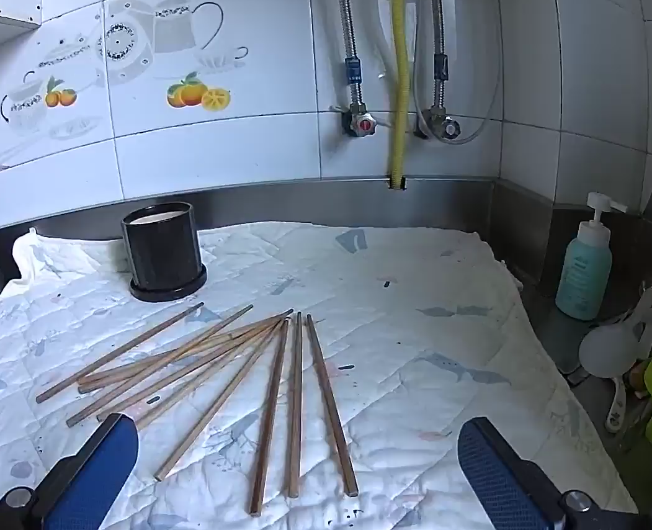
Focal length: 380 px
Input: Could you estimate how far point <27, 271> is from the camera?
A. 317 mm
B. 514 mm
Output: B.
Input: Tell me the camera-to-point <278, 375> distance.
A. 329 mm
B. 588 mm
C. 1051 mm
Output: A.
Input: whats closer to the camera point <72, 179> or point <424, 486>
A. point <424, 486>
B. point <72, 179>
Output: A.
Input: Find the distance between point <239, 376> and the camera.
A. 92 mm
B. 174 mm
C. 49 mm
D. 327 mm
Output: D.
